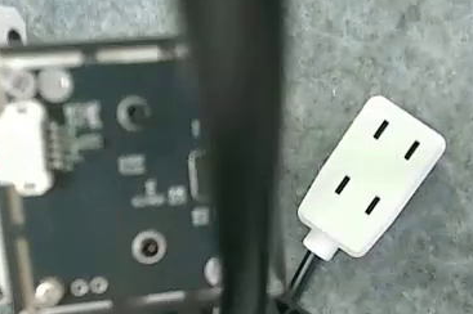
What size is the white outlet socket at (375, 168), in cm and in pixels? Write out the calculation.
Real span ~ 5.6 cm
Edges: (316, 254), (412, 117)
Span in the image = sqrt((412 - 316)**2 + (254 - 117)**2) = 167 px
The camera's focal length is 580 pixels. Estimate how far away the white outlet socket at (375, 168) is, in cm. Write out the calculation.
Depth = focal length * real span / span in the image = 580 * 5.6 / 167 = 19.4 cm
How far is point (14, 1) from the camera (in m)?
0.225
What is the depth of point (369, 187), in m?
0.193
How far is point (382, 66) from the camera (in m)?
0.215
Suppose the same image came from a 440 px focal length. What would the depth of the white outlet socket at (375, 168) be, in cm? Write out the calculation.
Depth = focal length * real span / span in the image = 440 * 5.6 / 167 = 14.8 cm
